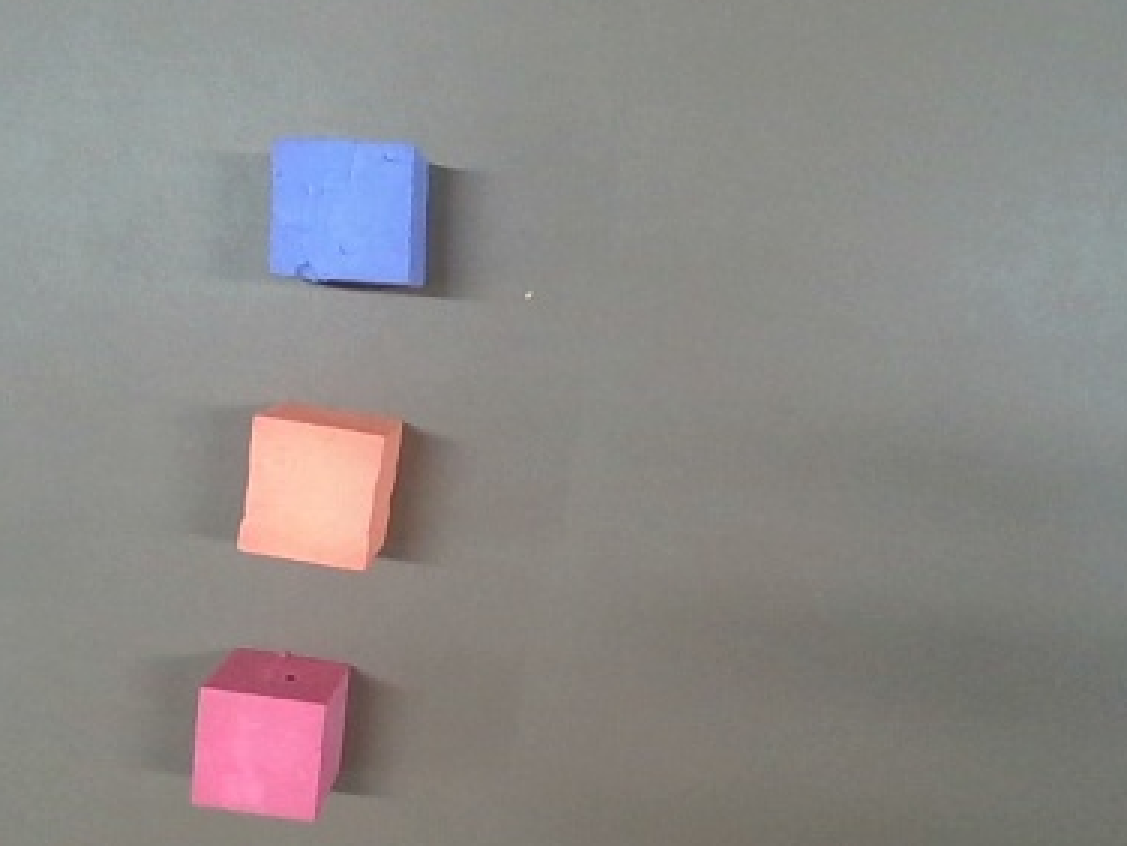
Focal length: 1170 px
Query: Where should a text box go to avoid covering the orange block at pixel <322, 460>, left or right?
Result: right
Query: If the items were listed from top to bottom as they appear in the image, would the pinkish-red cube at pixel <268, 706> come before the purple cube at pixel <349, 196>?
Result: no
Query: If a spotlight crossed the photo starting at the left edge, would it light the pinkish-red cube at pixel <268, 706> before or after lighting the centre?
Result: before
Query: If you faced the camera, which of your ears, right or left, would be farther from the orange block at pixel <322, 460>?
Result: left
